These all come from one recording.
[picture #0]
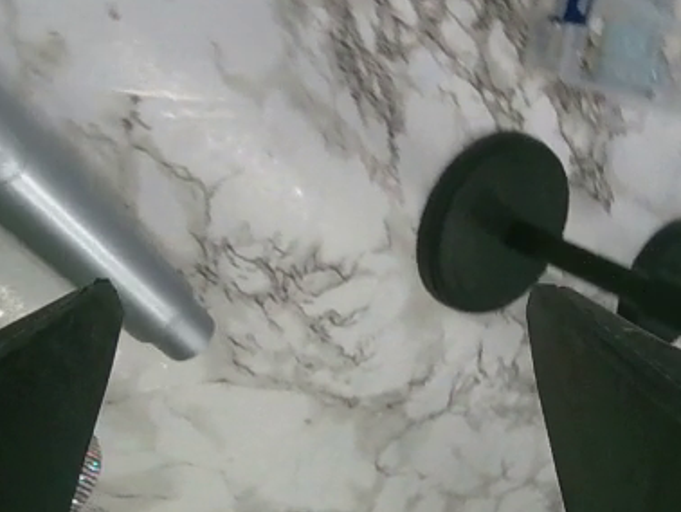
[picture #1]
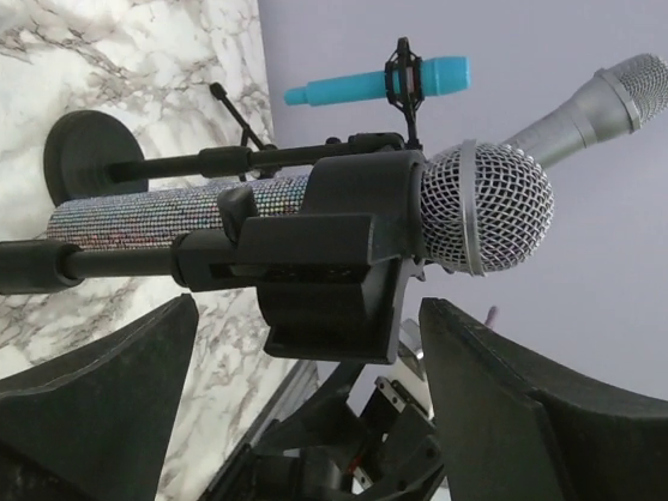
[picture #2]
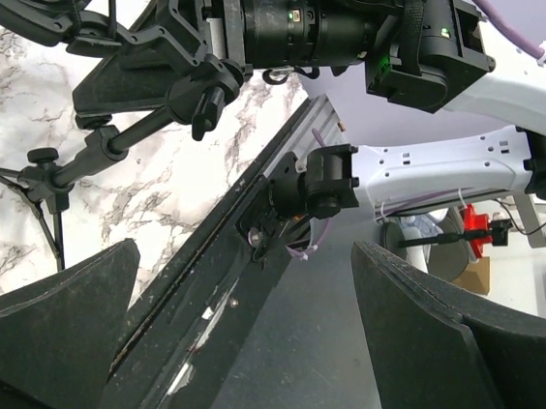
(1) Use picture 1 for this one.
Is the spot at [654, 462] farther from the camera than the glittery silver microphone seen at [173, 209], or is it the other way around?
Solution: The glittery silver microphone seen at [173, 209], by depth.
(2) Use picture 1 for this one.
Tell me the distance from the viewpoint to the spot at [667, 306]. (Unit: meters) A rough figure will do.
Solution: The spot at [667, 306] sits about 0.74m away.
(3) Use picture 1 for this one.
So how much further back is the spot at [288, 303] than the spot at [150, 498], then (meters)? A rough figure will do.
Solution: Roughly 0.03m.
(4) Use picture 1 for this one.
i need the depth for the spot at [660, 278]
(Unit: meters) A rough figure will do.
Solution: I'd say 0.74m.
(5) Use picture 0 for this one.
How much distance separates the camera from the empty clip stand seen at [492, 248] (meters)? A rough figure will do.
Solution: 0.40m, roughly.
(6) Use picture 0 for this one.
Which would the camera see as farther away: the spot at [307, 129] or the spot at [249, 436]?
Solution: The spot at [249, 436] is more distant.
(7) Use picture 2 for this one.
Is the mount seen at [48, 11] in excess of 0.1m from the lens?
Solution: yes
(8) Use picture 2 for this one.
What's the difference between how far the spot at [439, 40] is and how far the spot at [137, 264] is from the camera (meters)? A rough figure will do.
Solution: The spot at [439, 40] is farther by 0.11m.
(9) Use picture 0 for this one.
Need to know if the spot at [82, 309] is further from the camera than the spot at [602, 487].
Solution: yes
